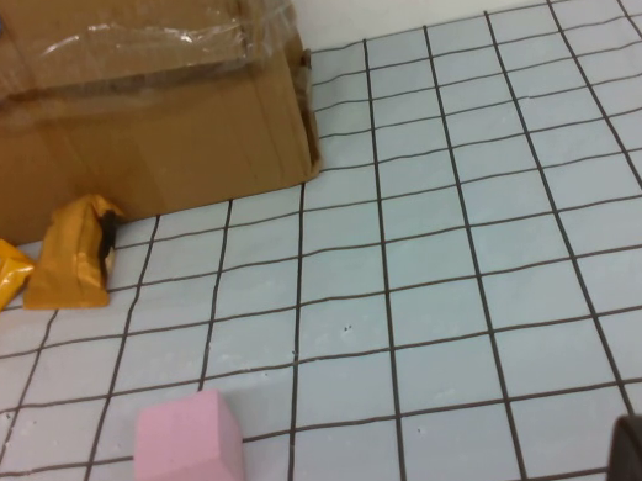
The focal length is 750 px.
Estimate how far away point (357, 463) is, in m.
0.347
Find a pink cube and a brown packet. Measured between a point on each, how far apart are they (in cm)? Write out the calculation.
Pink cube: at (189, 438), depth ≈ 32.6 cm
Brown packet: at (77, 258), depth ≈ 43.1 cm
Difference across the image ≈ 11.9 cm
Depth difference = 43.1 - 32.6 = 10.5 cm
Straight-line distance = √(difference across the image² + depth difference²) = √(11.9² + 10.5²) = 15.9 cm
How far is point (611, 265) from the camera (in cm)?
41.3
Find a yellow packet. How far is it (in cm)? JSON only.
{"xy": [3, 268], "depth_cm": 45.3}
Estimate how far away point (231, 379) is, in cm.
39.6
